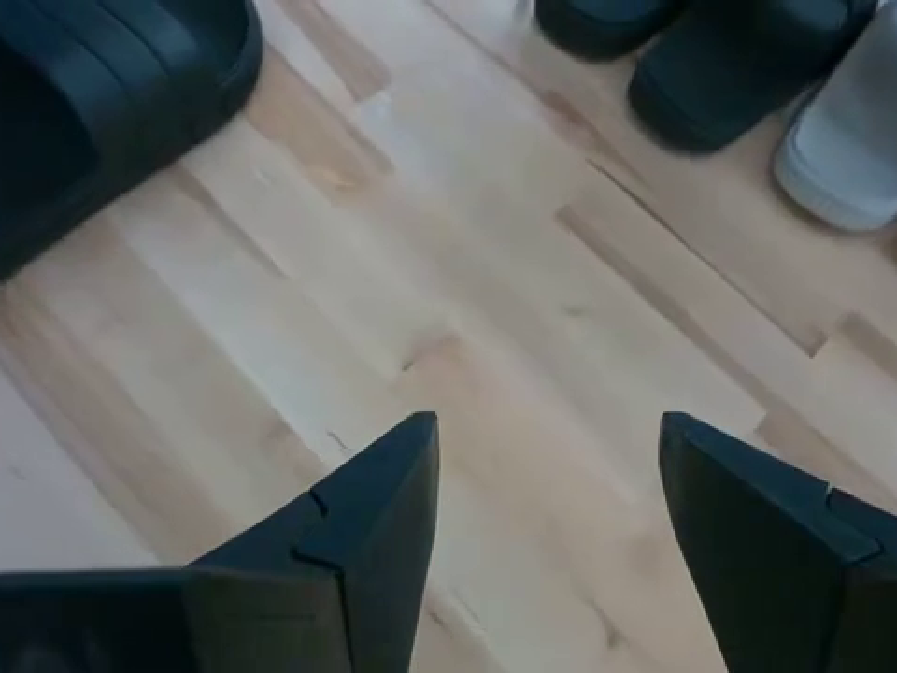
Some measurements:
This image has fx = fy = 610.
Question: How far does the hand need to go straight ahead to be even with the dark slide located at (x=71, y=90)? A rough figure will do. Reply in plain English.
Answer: The along-axis distance from the fingertips to the dark slide located at (x=71, y=90) works out to 19 cm.

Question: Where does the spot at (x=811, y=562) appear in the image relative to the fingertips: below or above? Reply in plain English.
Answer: The spot at (x=811, y=562) appears below the fingertips in the image.

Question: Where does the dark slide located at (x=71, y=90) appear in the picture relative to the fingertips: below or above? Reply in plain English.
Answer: In the picture, the dark slide located at (x=71, y=90) is above the fingertips.

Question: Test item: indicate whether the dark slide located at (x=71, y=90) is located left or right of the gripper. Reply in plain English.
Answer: For alignment with the dark slide located at (x=71, y=90), the direction of travel is left.

